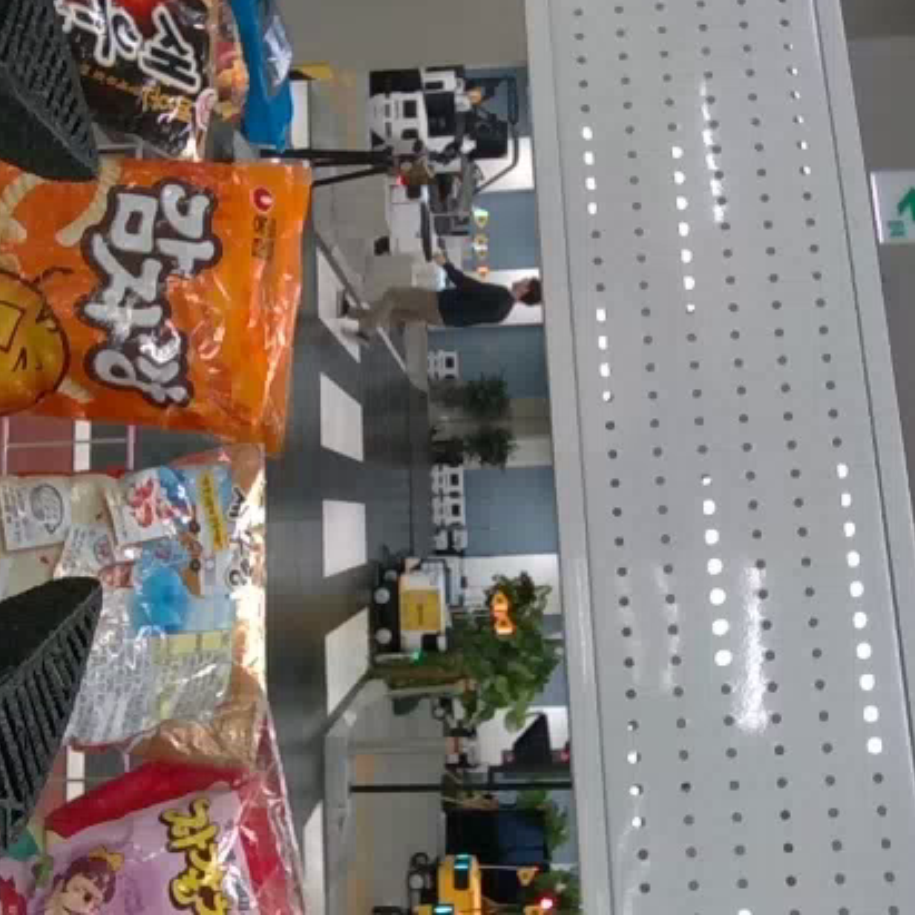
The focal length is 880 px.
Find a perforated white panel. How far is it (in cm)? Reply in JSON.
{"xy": [740, 406], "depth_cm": 48.5}
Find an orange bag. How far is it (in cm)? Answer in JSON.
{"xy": [52, 292], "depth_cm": 43.8}
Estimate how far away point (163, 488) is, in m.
0.445
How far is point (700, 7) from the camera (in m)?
0.531
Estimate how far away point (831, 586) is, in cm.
46.3
